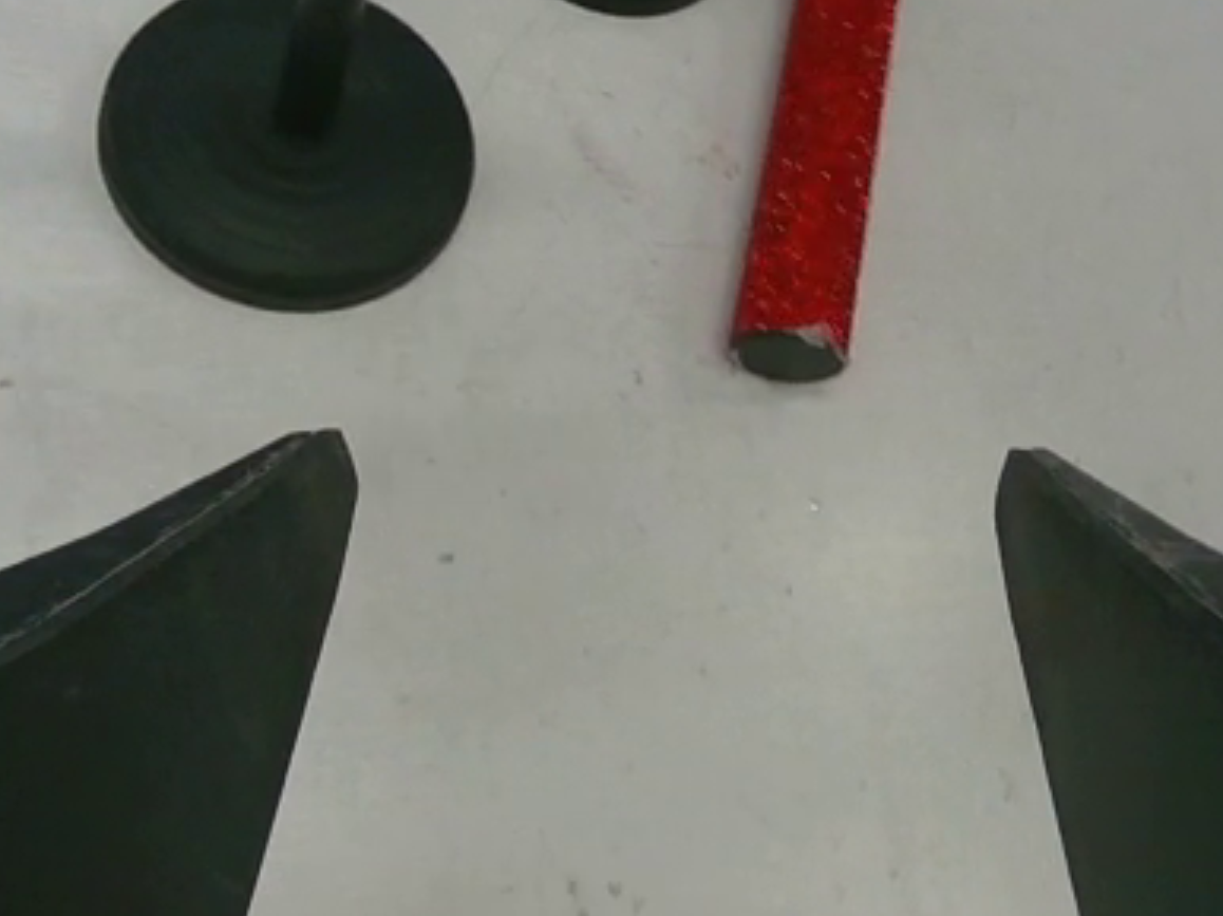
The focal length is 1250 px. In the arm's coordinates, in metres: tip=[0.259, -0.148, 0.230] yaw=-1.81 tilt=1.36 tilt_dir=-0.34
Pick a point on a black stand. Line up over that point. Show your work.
Black stand: at (283, 134)
Where the gripper would land: (366, 717)
Gap right in the image ≈ -0.049 m
Gap up in the image ≈ 0.157 m
Image right, in the arm's axes = (cos(yaw), sin(yaw)) = (cos(-1.81), sin(-1.81)) = (-0.237, -0.972)
Image up, in the arm's axes = (-sin(yaw), cos(yaw)) = (0.972, -0.237)
Move = gap right * image right + gap up * image up = -0.049 * (-0.237, -0.972) + 0.157 * (0.972, -0.237) = (0.164, 0.010) m
New position = tip + move = (0.259, -0.148) + (0.164, 0.010) = (0.423, -0.138) m
Distance to move = sqrt(0.164^2 + 0.010^2) = 0.164 m
Lined up to begin with (within 0.02 m)? 0.164 >= 0.02, so no
